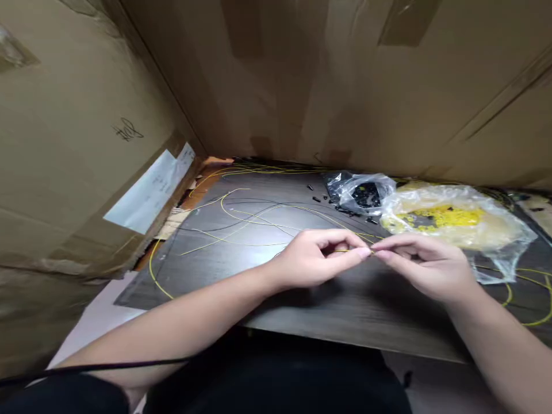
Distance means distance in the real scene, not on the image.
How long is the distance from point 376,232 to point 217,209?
0.34 meters

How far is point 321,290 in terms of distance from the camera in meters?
0.28

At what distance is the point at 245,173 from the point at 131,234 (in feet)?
1.01

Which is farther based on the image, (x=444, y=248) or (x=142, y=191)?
(x=142, y=191)

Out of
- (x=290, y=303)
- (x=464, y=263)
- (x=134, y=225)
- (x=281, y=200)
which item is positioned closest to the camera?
(x=464, y=263)

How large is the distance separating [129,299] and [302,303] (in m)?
0.26

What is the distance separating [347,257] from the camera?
192mm

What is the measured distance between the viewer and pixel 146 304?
0.28 meters

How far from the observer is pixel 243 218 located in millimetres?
393

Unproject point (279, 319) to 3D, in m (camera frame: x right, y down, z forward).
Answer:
(0.007, 0.213, 0.259)

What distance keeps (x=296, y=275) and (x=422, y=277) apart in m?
0.13

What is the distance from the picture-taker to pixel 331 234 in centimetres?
20.6

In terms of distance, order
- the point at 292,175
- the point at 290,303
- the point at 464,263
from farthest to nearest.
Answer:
the point at 292,175 > the point at 290,303 > the point at 464,263

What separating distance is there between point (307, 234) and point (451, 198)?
367mm

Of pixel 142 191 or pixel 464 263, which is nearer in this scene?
pixel 464 263

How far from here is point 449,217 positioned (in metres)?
0.36

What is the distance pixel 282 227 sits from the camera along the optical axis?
370 millimetres

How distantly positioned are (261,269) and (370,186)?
0.39m

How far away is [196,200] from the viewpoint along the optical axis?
1.499ft

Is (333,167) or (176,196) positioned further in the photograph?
(333,167)

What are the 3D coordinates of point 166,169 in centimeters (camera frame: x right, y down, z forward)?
(-22.2, -10.3, 39.6)

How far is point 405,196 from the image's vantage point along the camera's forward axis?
1.200ft

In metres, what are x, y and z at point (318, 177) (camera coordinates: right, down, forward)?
(0.116, -0.108, 0.487)
